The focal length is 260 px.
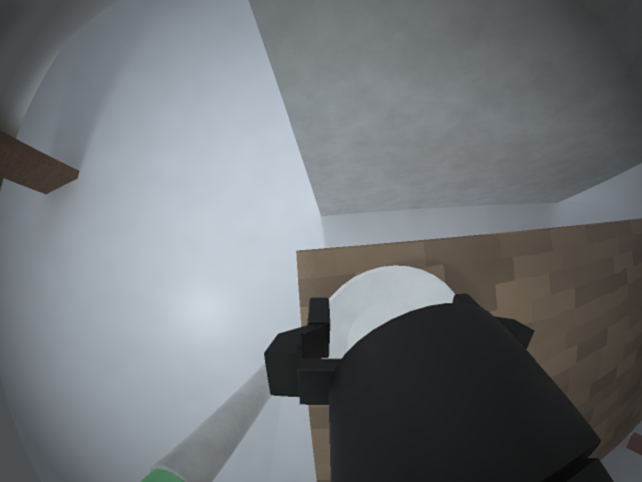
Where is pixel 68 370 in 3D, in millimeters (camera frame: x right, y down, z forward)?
(-1620, 827, 910)

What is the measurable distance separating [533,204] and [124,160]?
80.52 inches

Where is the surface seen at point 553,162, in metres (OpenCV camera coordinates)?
(0.616, -0.209, 0.457)

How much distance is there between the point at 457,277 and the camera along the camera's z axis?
0.826 feet

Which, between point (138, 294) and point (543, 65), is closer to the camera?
point (543, 65)

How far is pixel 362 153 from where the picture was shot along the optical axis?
0.468 metres

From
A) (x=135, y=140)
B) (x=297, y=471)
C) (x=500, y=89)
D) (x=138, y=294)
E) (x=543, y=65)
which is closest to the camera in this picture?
(x=543, y=65)

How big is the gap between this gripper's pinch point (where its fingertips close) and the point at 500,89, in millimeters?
357

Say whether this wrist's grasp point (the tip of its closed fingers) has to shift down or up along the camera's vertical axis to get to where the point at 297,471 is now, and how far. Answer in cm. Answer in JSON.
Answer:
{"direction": "down", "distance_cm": 92.4}

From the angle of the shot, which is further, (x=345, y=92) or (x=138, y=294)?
(x=138, y=294)

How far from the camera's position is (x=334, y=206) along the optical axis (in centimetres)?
81.0

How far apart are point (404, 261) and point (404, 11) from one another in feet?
0.847

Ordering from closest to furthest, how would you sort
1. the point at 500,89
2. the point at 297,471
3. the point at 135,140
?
the point at 500,89, the point at 297,471, the point at 135,140

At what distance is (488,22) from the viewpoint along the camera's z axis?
0.155 metres

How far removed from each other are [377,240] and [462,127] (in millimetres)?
561

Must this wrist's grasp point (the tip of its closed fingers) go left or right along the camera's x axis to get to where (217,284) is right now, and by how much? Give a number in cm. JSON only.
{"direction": "left", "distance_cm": 43.7}

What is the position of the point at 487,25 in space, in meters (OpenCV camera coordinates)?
(0.174, -0.226, 0.159)

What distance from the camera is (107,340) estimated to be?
0.916 meters

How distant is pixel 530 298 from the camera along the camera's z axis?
9.36 inches

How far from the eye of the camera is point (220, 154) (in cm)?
100.1

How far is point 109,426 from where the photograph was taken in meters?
0.839

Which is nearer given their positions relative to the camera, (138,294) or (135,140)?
(138,294)

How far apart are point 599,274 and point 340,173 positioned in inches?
21.78

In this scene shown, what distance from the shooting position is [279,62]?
0.234 meters

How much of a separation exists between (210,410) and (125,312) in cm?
59.4

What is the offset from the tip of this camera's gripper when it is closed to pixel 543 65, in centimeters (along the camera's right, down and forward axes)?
(25.1, -27.1, 5.1)

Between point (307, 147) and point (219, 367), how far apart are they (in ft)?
2.852
